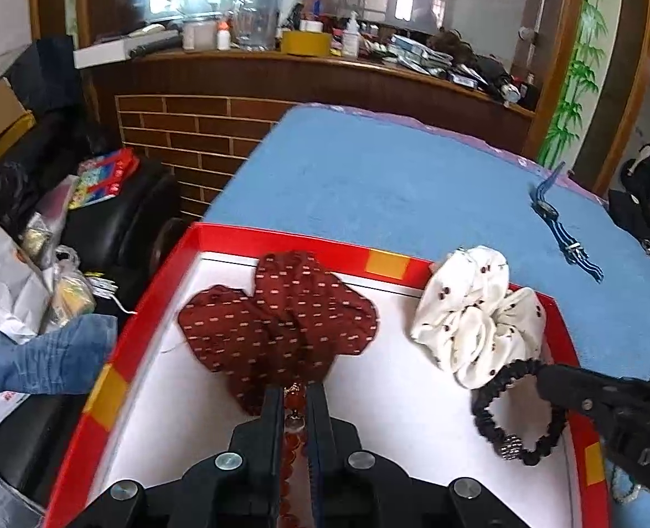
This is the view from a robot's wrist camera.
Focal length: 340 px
Prompt: Depth of the dark red dotted scrunchie located at (282, 318) from the viewer?
Response: 16.2 cm

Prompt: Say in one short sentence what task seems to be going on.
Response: Grippers seem to be handling bead bracelets over a tray that also holds scrunchies.

Prompt: What's the distance from my viewpoint to the red-rimmed white tray located at (165, 290)?
Response: 17.5 cm

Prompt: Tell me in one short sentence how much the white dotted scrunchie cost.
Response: The photo can't tell me what the white dotted scrunchie cost.

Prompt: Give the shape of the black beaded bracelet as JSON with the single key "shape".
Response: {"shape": "ring"}

Prompt: Not the pixel distance, the real one: how far is the dark red dotted scrunchie located at (282, 318) from point (345, 457)?
Response: 9.3 cm

